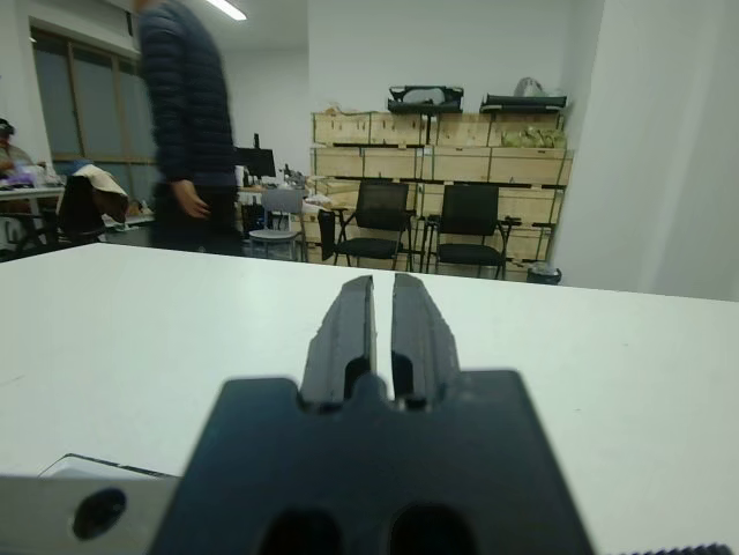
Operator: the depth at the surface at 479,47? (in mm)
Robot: around 2733 mm
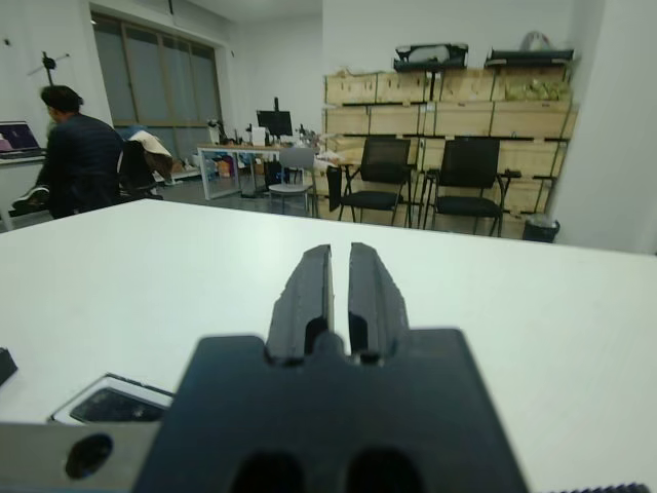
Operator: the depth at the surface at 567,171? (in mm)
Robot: around 2111 mm
